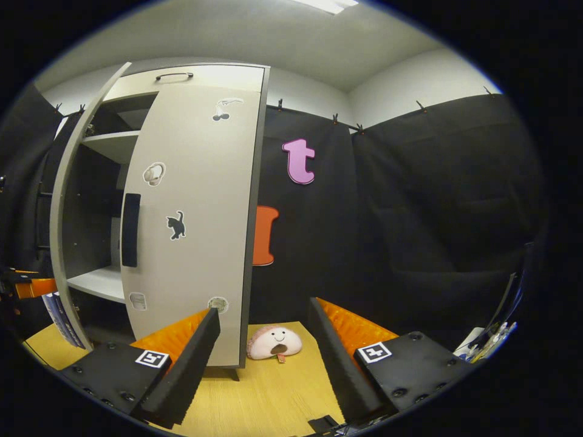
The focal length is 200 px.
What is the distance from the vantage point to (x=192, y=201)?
1.107 ft

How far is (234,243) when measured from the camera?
37.0 centimetres

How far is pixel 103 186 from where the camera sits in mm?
418

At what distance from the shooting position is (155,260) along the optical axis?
0.970 ft

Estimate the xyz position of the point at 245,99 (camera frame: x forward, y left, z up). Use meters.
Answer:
(0.400, 0.101, 0.349)

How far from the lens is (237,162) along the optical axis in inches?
14.98

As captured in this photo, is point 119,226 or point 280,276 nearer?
point 119,226

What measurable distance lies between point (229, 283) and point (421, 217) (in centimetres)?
88.9

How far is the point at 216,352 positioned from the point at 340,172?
3.736 feet

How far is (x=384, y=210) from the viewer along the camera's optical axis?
0.984 meters

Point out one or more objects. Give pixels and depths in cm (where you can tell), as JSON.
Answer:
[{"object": "wooden tabletop", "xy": [268, 394]}, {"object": "pink plush toy", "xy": [274, 343], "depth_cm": 56.4}]

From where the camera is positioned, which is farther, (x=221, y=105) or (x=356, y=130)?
(x=356, y=130)

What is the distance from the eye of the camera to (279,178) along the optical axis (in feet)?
3.173

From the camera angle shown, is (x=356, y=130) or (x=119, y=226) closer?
(x=119, y=226)

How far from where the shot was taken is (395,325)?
0.755 metres

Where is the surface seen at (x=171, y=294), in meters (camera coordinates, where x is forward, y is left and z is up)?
(0.305, 0.233, -0.174)

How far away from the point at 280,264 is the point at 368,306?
58.1cm

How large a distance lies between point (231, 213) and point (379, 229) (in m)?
0.871
